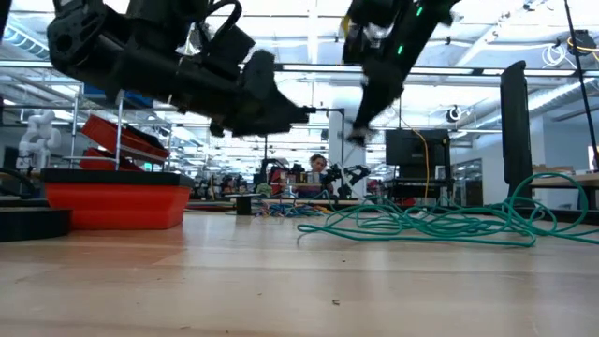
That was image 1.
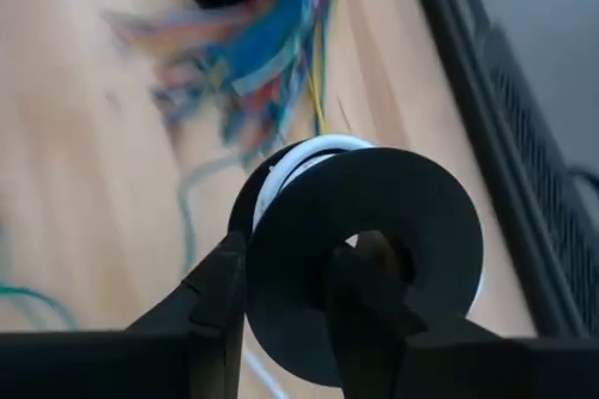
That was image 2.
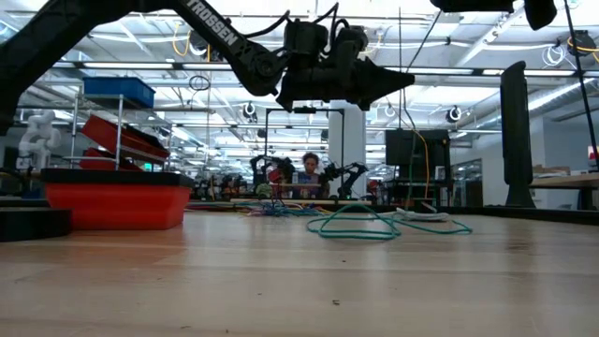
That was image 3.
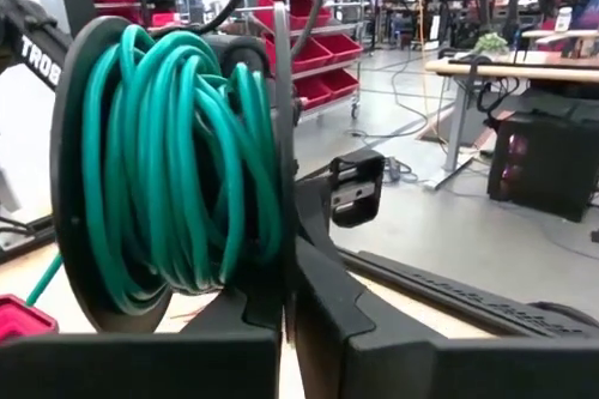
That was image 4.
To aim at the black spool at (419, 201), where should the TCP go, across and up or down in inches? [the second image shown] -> 1.3 right; 0.7 up
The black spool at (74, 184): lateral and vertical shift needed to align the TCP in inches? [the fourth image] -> 1.9 left; 1.0 up
